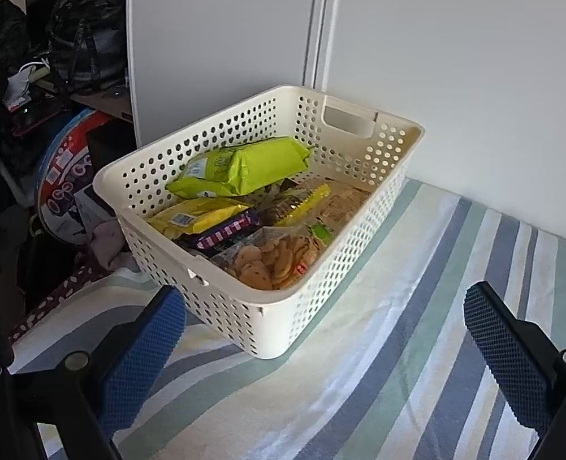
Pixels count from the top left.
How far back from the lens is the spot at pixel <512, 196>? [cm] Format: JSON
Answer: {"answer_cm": 40.1}
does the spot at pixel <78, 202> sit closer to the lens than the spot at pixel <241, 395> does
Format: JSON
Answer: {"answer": false}
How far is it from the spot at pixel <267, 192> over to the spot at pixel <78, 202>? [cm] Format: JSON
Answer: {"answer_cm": 86.3}
